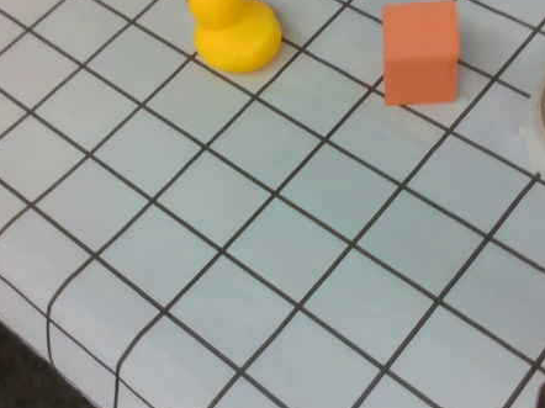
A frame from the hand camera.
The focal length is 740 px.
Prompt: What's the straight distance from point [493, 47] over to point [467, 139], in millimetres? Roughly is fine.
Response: 61 millimeters.

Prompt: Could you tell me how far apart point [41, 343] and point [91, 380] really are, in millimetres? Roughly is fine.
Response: 37 millimeters.

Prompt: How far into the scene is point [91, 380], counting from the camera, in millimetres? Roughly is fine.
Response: 357 millimeters.

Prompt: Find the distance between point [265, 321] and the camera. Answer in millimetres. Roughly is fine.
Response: 337 millimeters.

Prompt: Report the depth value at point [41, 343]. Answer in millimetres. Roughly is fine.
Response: 374 millimeters.

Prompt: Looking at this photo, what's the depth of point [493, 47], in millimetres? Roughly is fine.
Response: 399 millimeters.

